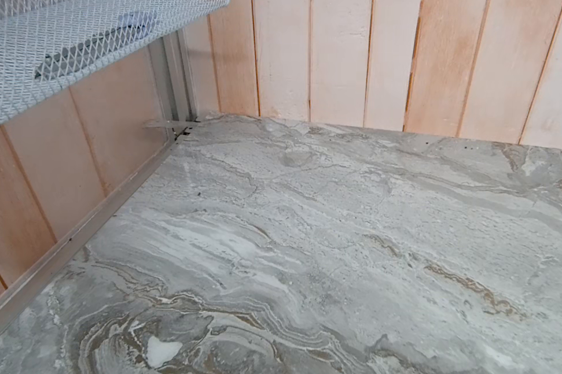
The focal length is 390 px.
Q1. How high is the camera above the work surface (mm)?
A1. 205

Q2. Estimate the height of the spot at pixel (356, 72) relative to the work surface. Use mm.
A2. 53

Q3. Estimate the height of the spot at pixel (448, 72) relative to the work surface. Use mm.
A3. 61

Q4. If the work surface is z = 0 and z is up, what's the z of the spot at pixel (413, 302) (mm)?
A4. 0

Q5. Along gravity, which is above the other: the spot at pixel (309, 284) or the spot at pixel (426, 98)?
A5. spot at pixel (426, 98)

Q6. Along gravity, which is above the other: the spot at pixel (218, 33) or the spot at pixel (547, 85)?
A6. spot at pixel (218, 33)

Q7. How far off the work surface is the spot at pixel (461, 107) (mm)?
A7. 26

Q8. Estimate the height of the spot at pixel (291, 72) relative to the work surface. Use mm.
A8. 47

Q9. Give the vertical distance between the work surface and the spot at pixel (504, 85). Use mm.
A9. 52

